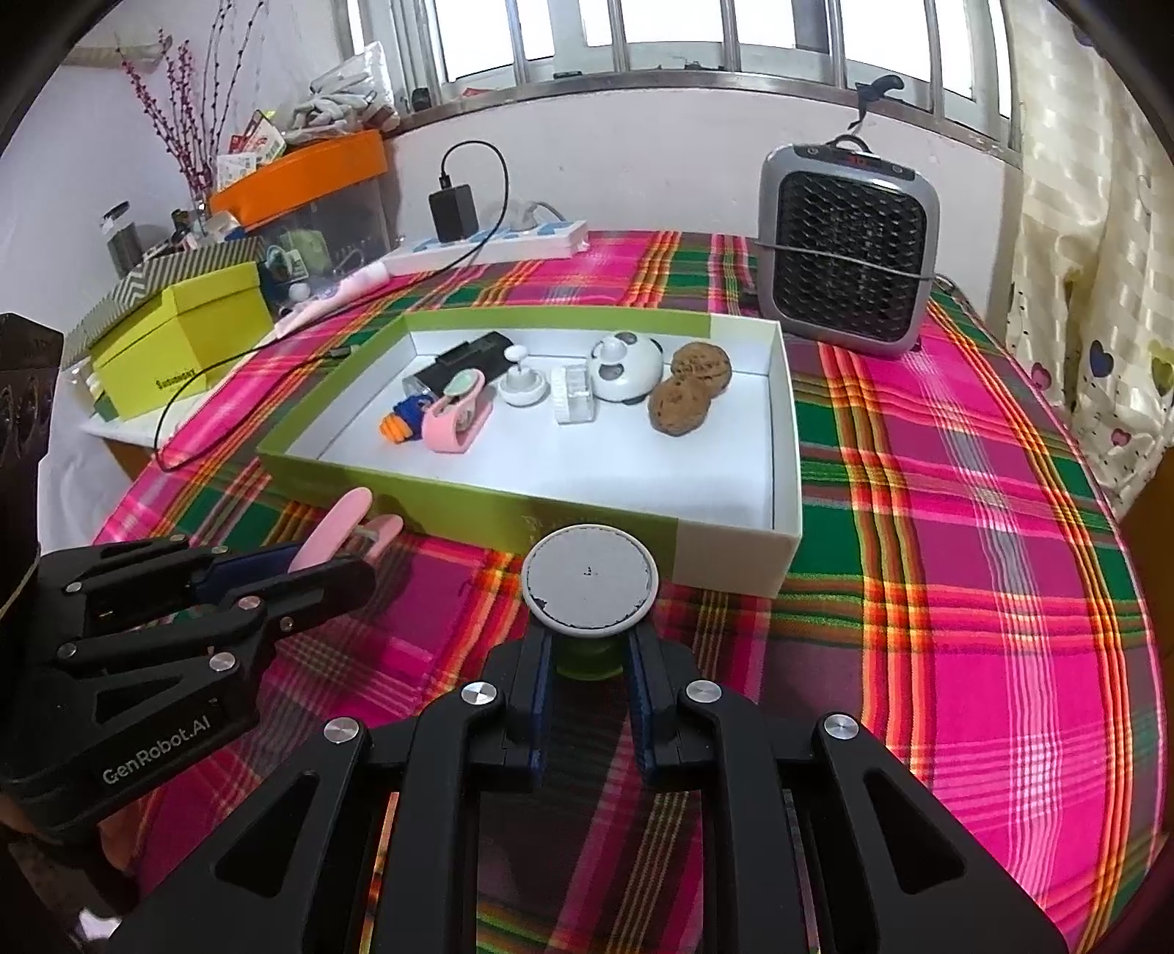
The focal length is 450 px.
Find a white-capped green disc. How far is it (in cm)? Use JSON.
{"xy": [588, 577], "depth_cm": 10.8}
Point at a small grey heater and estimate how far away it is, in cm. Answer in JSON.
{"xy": [845, 220], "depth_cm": 19.3}
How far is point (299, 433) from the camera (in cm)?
20.8
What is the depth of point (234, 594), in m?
0.099
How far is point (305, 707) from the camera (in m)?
0.130
